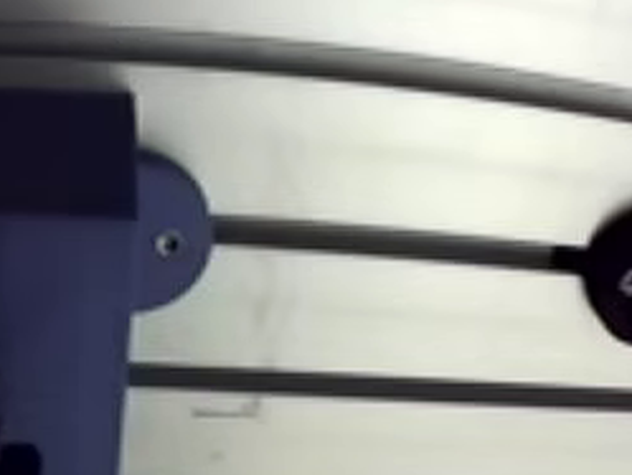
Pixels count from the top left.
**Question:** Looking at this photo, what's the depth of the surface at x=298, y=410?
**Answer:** 0.297 meters.

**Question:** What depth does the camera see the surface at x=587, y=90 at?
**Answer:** 0.268 meters.

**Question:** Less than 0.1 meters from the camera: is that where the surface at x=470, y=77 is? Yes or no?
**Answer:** No.

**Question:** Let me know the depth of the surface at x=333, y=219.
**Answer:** 0.266 meters.

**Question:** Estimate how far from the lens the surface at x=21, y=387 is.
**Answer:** 0.193 meters.

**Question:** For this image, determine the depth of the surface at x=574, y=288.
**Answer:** 0.292 meters.

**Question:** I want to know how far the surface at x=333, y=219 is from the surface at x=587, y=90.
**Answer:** 0.082 meters.

